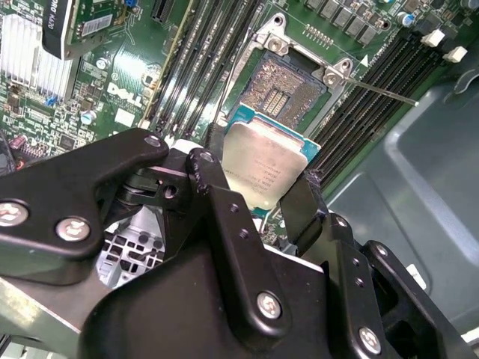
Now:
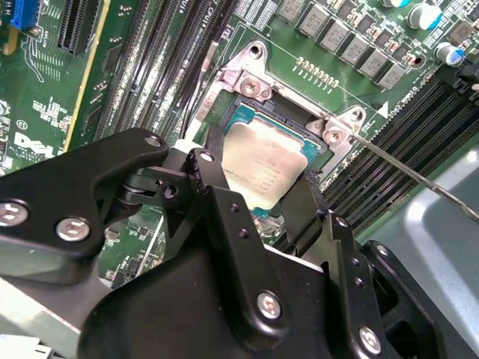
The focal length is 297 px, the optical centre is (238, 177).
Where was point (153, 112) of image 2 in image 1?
[208, 65]
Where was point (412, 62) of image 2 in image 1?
[381, 26]
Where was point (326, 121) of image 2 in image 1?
[325, 68]
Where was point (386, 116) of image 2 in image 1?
[367, 65]
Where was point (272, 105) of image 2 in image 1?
[289, 58]
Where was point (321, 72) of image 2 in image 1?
[321, 34]
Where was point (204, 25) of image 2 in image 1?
[245, 3]
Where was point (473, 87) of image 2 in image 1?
[421, 40]
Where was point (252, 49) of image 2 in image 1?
[276, 19]
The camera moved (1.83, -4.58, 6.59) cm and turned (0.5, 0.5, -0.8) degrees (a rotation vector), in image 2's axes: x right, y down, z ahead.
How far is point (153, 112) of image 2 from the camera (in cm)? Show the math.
In image 1: (208, 65)
Lens distortion: small
Without the rotation = (208, 65) rotated by (-0.5, -0.5, 0.8) degrees = (207, 67)
Parallax in x = 207 - 153 = 54 px
Pixels from centre = 207 - 238 = -31 px
Depth = (focal length * move right - pixels from centre * move ahead) / parallax = (297 * 1.83 - (-31) * 6.59) / 54 = (543.51 - (-204.29)) / 54 = 747.8 / 54 = 13.8 cm
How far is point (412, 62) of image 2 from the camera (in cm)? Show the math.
In image 1: (381, 26)
Lens distortion: small
Without the rotation = (381, 26) rotated by (-0.5, -0.5, 0.8) degrees = (379, 32)
Parallax in x = 379 - 412 = -33 px
Pixels from centre = 379 - 238 = 141 px
Depth = (focal length * move right - pixels from centre * move ahead) / parallax = (297 * 1.83 - 141 * 6.59) / (-33) = (543.51 - 929.19) / (-33) = -385.68 / (-33) = 11.7 cm
